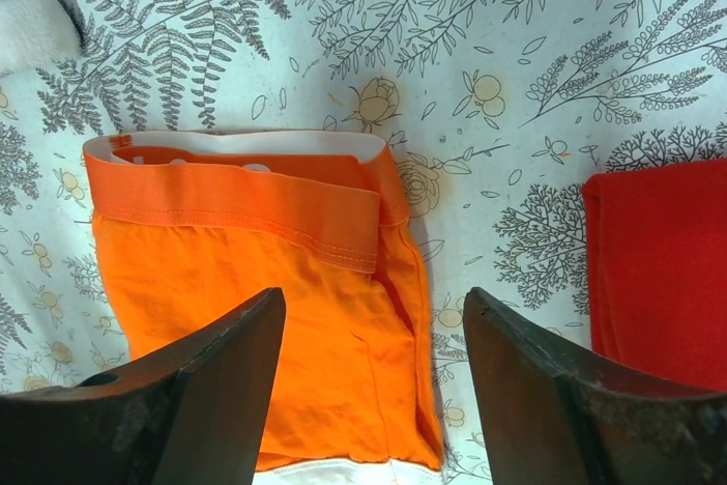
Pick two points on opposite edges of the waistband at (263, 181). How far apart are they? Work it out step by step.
Actual span ≈ 15.0 cm
Opposite edges: (85, 144), (407, 211)
Span in pixels = sqrt((407 - 85)^2 + (211 - 144)^2) = 329 px
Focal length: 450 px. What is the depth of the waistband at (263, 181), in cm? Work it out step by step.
Distance = focal length * actual span / span in pixels = 450 * 15.0 / 329 = 20.5 cm
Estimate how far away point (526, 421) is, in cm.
8.8
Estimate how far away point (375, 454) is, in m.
0.237
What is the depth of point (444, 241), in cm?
20.4
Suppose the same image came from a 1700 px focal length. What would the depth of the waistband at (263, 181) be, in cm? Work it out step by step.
Distance = focal length * actual span / span in pixels = 1700 * 15.0 / 329 = 77.5 cm
